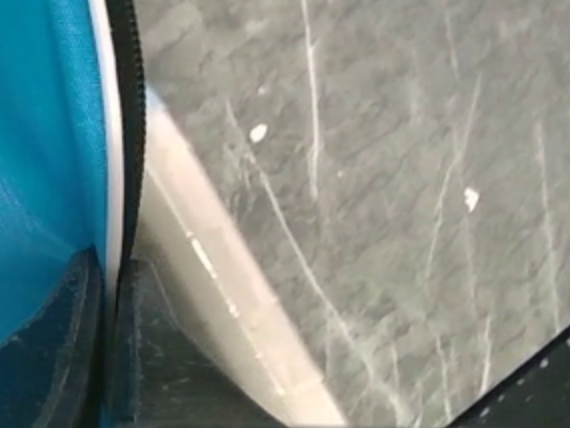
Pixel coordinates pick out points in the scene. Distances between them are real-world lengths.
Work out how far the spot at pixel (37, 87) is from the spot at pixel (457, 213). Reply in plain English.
roughly 229 millimetres
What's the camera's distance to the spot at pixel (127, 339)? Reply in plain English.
Approximately 100 millimetres.
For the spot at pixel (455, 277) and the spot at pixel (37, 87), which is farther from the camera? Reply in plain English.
I think the spot at pixel (455, 277).
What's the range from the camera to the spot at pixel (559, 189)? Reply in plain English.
373 millimetres.
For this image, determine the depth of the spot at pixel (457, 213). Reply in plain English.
It's about 333 millimetres away.
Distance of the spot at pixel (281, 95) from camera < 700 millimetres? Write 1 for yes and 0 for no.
1
